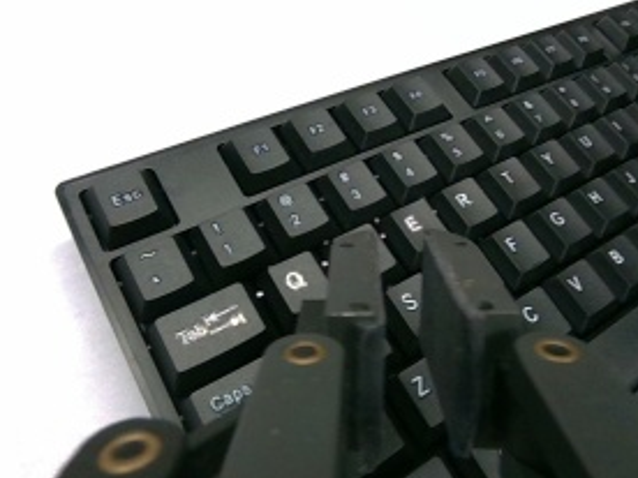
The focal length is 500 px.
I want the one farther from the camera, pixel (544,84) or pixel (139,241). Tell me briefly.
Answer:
Looking at pixel (544,84) and pixel (139,241), the one further back is pixel (544,84).
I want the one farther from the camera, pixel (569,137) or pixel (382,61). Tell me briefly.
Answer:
Looking at pixel (569,137) and pixel (382,61), the one further back is pixel (382,61).
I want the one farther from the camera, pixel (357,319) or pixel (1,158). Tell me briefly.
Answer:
Looking at pixel (357,319) and pixel (1,158), the one further back is pixel (1,158).
